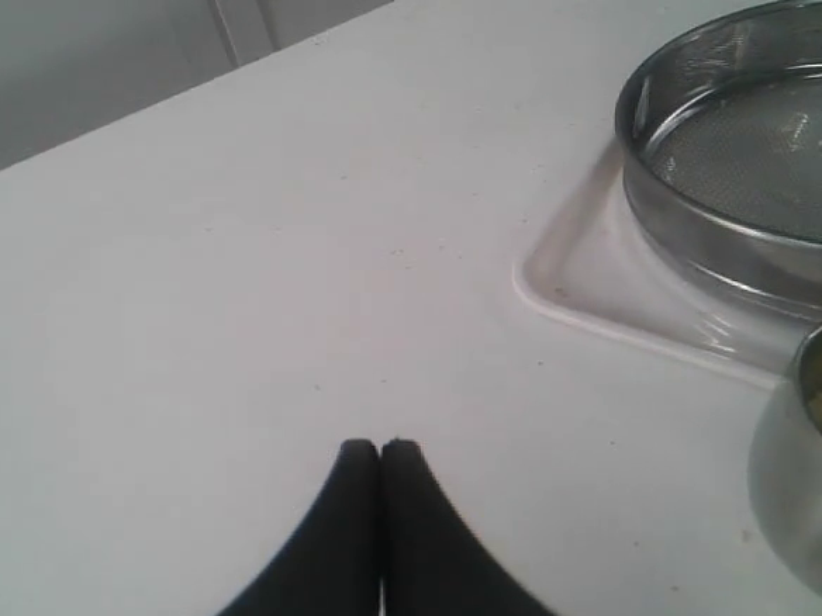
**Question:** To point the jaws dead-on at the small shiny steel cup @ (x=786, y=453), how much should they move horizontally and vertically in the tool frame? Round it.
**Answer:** 11cm to the right / 3cm down.

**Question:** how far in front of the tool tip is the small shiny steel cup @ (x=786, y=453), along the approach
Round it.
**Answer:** Roughly 6cm.

